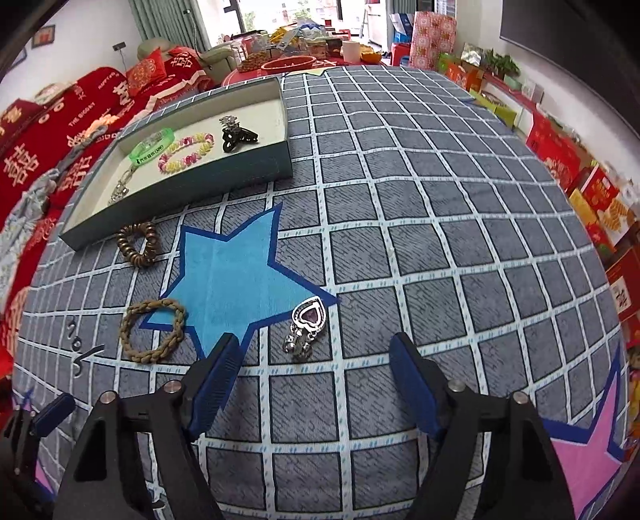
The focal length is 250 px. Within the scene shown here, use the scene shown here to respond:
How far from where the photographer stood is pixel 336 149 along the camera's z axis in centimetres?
20.6

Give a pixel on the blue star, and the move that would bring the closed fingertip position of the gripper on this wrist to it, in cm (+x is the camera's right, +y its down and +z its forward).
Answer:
[228, 276], offset (-5.6, -3.4, 2.4)

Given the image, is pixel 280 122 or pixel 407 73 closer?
pixel 280 122

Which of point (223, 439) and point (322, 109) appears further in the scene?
point (322, 109)

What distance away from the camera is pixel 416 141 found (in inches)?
8.05

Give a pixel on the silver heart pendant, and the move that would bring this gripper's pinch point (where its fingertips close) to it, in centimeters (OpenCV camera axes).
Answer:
(306,326), offset (-0.5, -0.8, -0.1)

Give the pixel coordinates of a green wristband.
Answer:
(154, 146)

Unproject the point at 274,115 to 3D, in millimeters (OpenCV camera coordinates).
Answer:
(-48, -196, 257)

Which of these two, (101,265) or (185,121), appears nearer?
(101,265)

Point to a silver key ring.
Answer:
(122, 186)

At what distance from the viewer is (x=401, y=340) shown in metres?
0.10

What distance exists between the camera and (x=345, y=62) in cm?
68.1

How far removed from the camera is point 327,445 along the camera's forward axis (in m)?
0.10

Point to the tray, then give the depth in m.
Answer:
(180, 192), 0.178 m

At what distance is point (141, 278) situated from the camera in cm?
16.2

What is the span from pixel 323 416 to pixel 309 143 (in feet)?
0.74

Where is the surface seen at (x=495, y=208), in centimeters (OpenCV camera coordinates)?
(14.8, -5.3, 15.6)

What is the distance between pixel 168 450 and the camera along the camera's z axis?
4.4 cm

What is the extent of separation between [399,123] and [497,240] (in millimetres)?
167

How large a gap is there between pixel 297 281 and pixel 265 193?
0.09m

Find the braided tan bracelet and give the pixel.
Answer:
[154, 330]

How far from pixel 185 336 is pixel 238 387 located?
0.05m

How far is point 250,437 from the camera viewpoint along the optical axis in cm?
10.5
